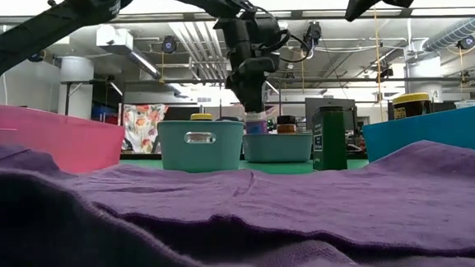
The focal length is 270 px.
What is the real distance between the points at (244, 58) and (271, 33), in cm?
10.0
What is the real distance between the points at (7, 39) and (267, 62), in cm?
41.8
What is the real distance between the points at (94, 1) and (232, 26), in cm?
25.8
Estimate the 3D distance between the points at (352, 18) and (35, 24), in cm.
54.0
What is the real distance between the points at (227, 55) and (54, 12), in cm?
31.9
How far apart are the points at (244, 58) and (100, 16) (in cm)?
28.1
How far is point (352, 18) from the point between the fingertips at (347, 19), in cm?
0.9
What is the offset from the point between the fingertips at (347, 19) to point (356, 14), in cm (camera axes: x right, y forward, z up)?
1.3, -1.1, 0.5
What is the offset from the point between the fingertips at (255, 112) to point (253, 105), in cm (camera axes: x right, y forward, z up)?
-0.5, -2.9, 1.5
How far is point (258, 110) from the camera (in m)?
0.578
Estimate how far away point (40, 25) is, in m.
0.425
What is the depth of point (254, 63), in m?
0.509
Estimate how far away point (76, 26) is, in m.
0.470
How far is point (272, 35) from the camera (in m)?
0.621
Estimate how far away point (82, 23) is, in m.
0.473
